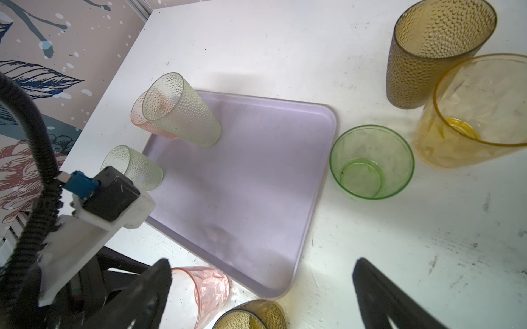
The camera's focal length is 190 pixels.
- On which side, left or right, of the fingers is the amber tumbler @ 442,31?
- Right.
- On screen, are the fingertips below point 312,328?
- No.
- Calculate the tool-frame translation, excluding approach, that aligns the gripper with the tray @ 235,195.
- Left 4.3 cm; down 9.8 cm.
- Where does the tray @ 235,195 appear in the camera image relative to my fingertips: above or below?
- Above.
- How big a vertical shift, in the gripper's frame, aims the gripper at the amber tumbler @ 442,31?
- Up 11.7 cm.
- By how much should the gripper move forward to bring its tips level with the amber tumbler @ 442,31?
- 18.5 cm.
